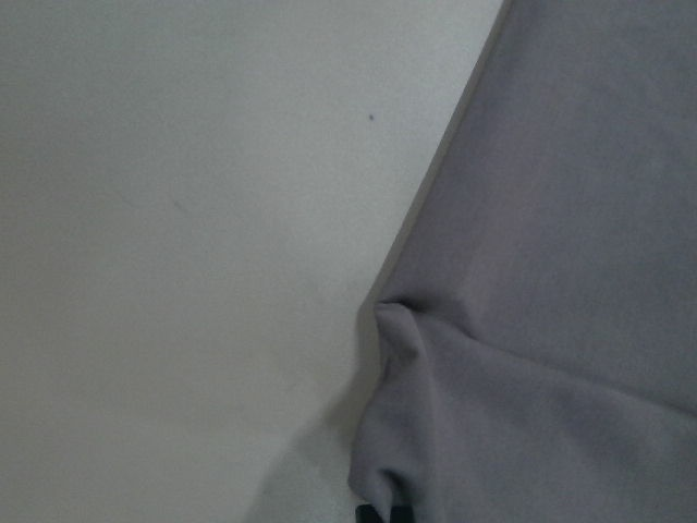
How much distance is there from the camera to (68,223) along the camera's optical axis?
18.5cm

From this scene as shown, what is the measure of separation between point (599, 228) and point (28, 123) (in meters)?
0.223

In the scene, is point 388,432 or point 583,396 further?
point 583,396

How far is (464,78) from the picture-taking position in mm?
203

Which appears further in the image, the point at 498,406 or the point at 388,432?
the point at 498,406

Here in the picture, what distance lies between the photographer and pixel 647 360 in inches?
7.91

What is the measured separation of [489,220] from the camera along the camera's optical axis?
19.7 cm

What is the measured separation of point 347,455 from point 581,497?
0.089 m

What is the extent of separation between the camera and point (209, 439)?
0.611 feet

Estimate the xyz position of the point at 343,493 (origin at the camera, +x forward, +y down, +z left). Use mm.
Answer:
(190, 86, 2)

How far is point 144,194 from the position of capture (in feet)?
0.618

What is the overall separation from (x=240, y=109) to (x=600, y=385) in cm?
17.5

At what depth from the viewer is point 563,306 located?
199 millimetres

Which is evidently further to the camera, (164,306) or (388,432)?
(164,306)

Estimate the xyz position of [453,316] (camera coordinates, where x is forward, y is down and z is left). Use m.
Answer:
(0.189, 0.019, -0.039)

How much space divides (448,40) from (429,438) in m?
0.152

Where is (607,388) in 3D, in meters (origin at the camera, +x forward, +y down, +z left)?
(0.196, 0.048, -0.100)

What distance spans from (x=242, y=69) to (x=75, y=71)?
0.061m

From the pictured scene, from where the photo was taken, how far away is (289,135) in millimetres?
195

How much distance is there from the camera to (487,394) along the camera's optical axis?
0.189 meters

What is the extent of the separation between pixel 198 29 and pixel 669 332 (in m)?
0.220
